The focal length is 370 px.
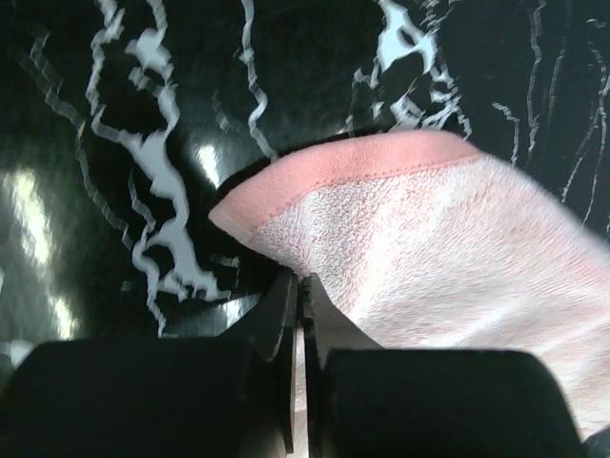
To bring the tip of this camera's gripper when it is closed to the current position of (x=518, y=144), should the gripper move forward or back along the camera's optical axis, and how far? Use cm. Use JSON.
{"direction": "forward", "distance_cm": 3.9}

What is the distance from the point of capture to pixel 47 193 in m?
0.11

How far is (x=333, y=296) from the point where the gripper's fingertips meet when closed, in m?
0.01

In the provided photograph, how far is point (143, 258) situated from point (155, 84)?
0.06m

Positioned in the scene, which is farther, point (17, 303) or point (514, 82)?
point (514, 82)

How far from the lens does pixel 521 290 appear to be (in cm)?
18.7

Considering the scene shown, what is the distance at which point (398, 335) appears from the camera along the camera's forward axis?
17.4 cm

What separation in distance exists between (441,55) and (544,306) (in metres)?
0.14

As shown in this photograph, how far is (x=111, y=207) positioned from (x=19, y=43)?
0.05 m

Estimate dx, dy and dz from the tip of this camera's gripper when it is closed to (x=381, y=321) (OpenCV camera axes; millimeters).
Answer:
(36, 21, 18)

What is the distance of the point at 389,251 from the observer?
0.504 feet

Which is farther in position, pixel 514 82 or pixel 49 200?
pixel 514 82

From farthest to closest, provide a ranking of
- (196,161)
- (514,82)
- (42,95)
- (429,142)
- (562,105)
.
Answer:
(562,105) > (514,82) > (429,142) > (196,161) > (42,95)

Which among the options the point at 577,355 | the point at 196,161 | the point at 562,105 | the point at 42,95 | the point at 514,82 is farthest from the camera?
the point at 577,355

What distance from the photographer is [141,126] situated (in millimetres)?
112

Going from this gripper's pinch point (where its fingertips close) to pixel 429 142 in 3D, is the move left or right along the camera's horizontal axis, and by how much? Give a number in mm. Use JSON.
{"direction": "right", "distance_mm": 51}

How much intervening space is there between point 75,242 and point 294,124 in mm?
82

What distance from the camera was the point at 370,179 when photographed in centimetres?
13.9

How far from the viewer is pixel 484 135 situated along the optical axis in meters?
0.18

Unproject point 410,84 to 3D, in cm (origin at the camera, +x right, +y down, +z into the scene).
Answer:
(4.2, -5.9, 14.9)

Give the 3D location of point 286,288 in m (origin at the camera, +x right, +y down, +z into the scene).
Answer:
(-0.006, 0.018, 0.119)

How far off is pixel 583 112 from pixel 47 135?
249 millimetres

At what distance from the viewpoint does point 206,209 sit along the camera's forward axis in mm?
129

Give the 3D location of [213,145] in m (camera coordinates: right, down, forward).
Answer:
(-0.031, -0.029, 0.123)

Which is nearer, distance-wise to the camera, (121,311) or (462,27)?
(121,311)

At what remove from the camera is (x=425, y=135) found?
5.86 inches

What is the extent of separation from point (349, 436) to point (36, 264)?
0.387ft
